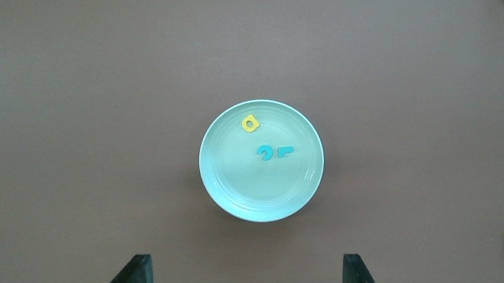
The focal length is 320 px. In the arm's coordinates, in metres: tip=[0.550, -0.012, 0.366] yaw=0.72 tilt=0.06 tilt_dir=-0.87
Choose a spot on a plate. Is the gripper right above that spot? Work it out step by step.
Plate: pixel (261, 160)
Where the gripper would land: (263, 144)
Error right in the image ≈ -0.003 m
Error up in the image ≈ -0.026 m
Image right, in the arm's axes = (cos(yaw), sin(yaw)) = (cos(0.72), sin(0.72)) = (0.752, 0.659)
Image up, in the arm's axes = (-sin(yaw), cos(yaw)) = (-0.659, 0.752)
Move = error right × image right + error up × image up = -0.003 × (0.752, 0.659) + (-0.026) × (-0.659, 0.752) = (0.015, -0.022) m
Target = tip + move = (0.550, -0.012) + (0.015, -0.022) = (0.565, -0.034) m
Distance to move = √(0.015² + (-0.022)²) = 0.027 m
Lined up (within 0.02 m)? 0.027 ≥ 0.02, so no
